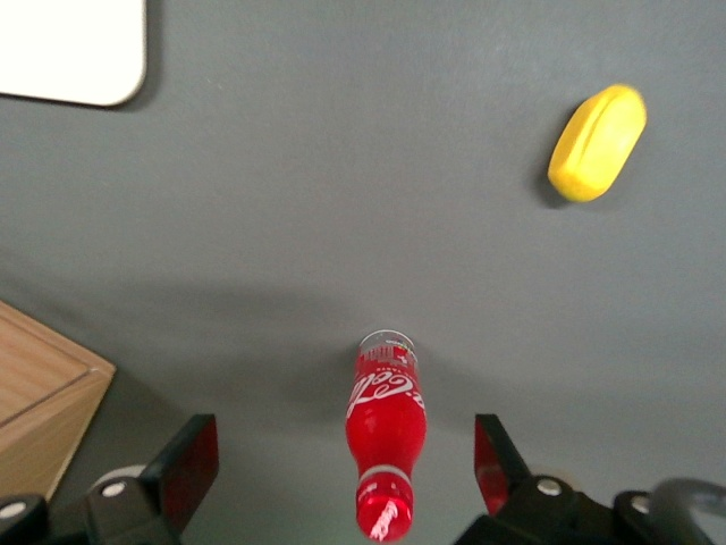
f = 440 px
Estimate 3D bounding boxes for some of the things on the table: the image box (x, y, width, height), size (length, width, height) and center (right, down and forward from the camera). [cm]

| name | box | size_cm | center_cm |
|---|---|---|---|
| red coca-cola bottle | [346, 330, 81, 212] | [4.8, 4.0, 18.2] | [1.5, 8.8, 29.4] |
| yellow block | [548, 84, 99, 118] | [8.0, 4.0, 4.6] | [16.4, -9.3, 31.5] |

